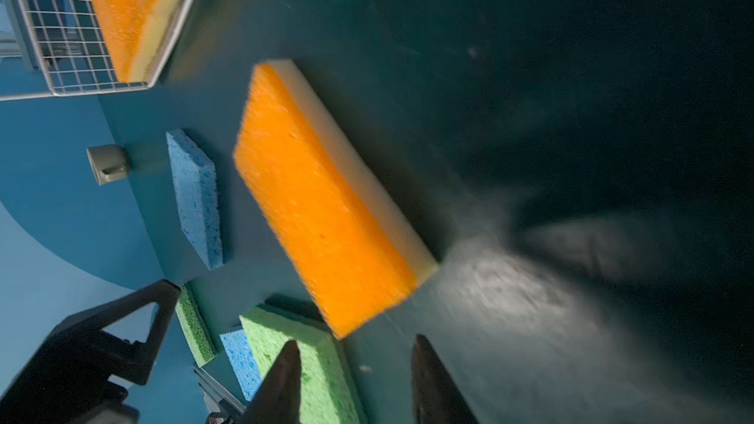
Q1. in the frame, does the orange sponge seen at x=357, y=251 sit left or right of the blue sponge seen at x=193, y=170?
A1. Right.

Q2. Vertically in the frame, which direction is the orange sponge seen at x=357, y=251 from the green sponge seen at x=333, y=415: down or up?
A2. Up.

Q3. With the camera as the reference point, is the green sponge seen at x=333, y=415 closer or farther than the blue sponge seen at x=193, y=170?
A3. Closer.

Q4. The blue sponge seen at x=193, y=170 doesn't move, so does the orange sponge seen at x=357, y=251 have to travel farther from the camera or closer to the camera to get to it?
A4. Farther.

